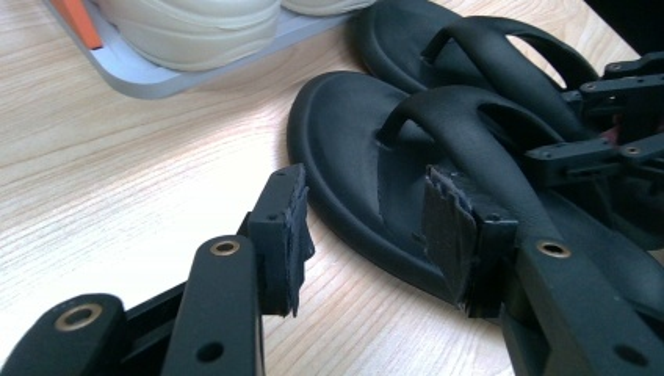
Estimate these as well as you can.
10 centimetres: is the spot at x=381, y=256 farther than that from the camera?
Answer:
yes
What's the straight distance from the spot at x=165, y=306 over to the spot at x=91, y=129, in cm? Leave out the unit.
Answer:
13.7
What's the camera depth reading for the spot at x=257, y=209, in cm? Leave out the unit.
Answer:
8.0
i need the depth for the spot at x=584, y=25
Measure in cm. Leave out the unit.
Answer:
41.1
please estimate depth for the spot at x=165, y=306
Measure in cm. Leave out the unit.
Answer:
6.8
